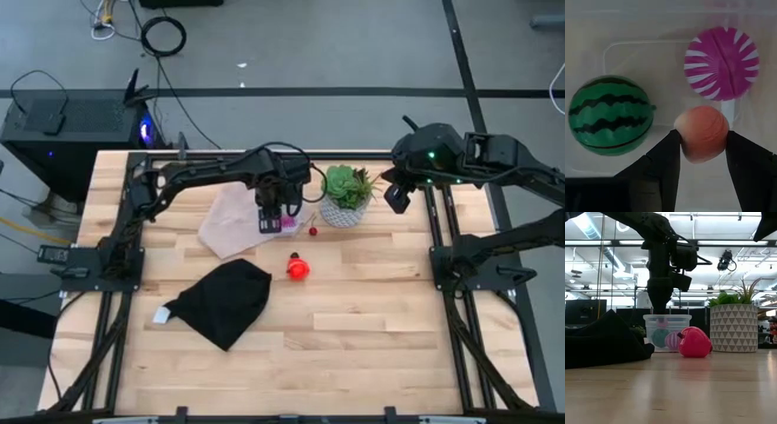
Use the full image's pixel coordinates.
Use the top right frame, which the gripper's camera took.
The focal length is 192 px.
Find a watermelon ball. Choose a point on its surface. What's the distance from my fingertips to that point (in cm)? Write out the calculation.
Where the fingertips would meet: at (704, 140), depth ≈ 11.0 cm
Watermelon ball: at (611, 115), depth ≈ 11.7 cm
Forward = object depth - fingertip depth = 11.7 - 11.0 = 0.7 cm
Right of the fingertips ≈ -5.6 cm
Down from the fingertips ≈ -1.4 cm
Total distance = sqrt(forward^2 + right^2 + down^2) = sqrt(0.7^2 + (-5.6)^2 + (-1.4)^2) = 5.8 cm
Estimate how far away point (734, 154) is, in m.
0.09
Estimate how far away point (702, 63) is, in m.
0.13
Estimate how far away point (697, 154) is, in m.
0.10
